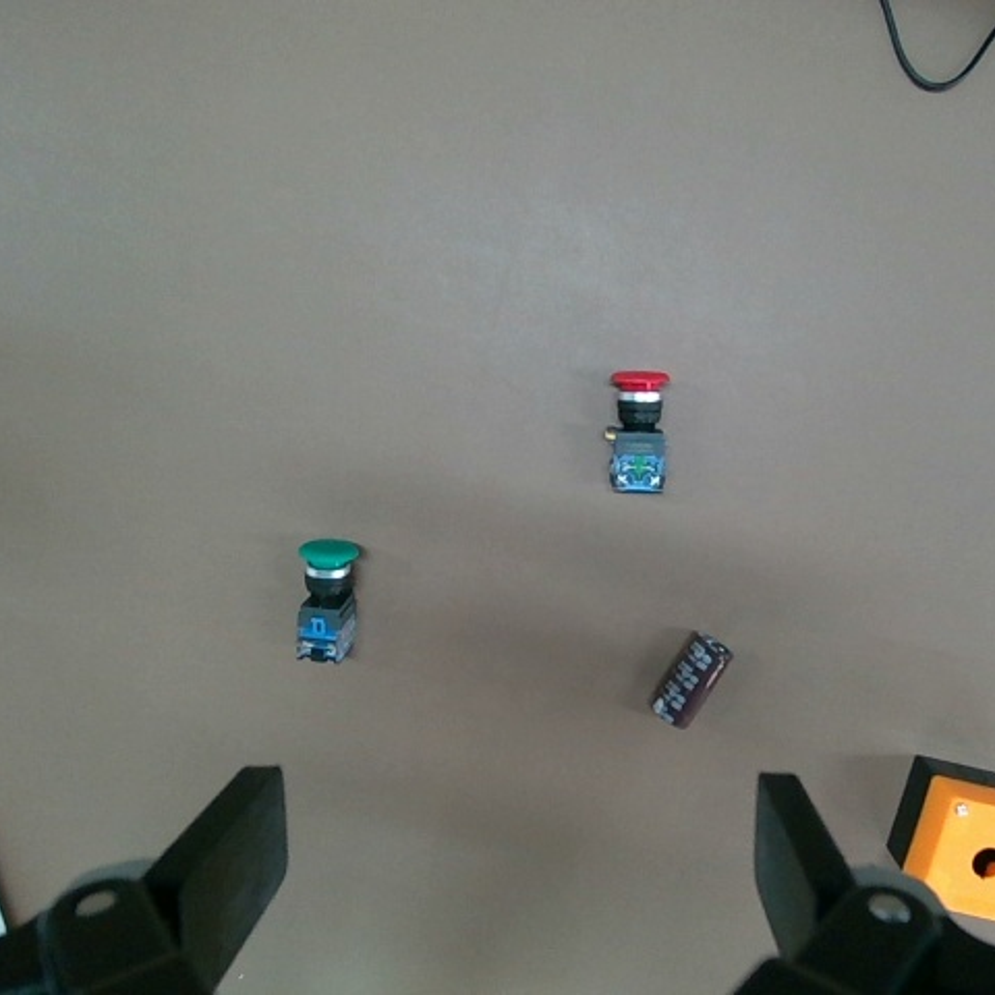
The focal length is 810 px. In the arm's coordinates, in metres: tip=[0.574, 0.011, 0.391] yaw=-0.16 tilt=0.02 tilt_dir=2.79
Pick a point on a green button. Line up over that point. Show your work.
Green button: at (324, 554)
Spot straight below the gripper: (570, 522)
Offset right in the picture ≈ -0.162 m
Offset up in the picture ≈ -0.015 m
Picture right, in the arm's axes = (cos(yaw), sin(yaw)) = (cos(-0.16), sin(-0.16)) = (0.987, -0.159)
Picture up, in the arm's axes = (-sin(yaw), cos(yaw)) = (0.159, 0.987)
Move = offset right × picture right + offset up × picture up = -0.162 × (0.987, -0.159) + (-0.015) × (0.159, 0.987) = (-0.162, 0.011) m
New position = tip + move = (0.574, 0.011) + (-0.162, 0.011) = (0.412, 0.022) m
Length of the move = √((-0.162)² + 0.011²) = 0.162 m
Lined up before moving (within 0.02 m)? 0.162 ≥ 0.02, so no
